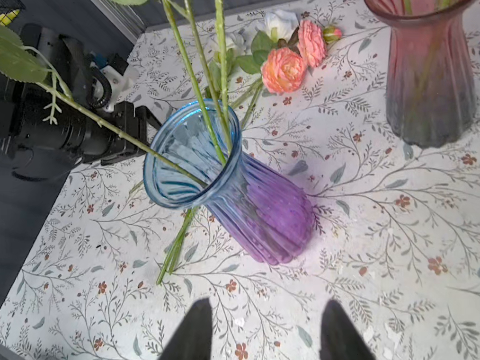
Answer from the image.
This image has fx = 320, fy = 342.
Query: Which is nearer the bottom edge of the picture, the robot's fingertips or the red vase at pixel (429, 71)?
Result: The robot's fingertips
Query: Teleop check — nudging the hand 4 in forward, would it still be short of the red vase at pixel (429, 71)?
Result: Yep
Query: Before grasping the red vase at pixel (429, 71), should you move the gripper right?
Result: Yep
